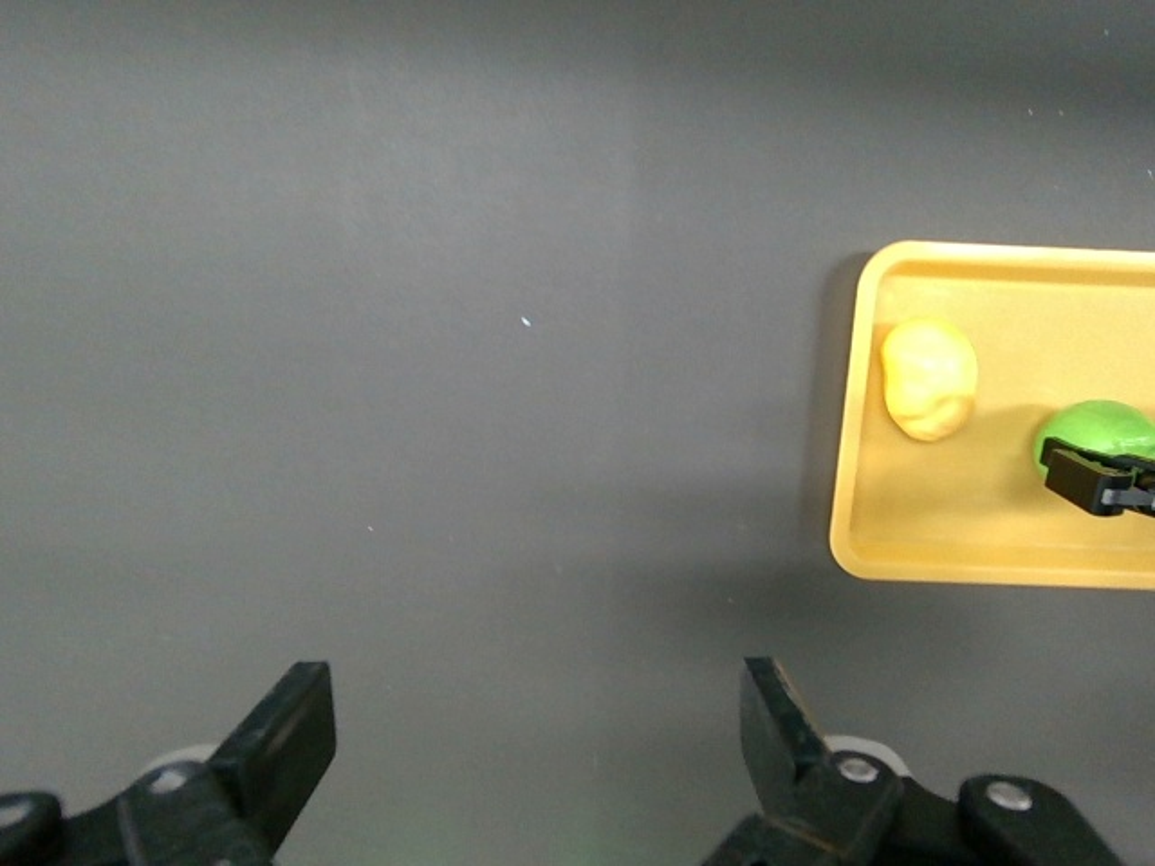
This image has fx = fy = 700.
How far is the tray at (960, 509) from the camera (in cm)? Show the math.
True span ~ 26.2 cm
Edges: (991, 581), (1004, 247)
Span in the image = sqrt((1004 - 991)**2 + (581 - 247)**2) = 334 px
Distance = focal length * true span / span in the image = 700 * 26.2 / 334 = 54.9 cm
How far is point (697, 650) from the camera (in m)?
0.605
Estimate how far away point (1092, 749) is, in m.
0.623
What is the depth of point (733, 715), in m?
0.617
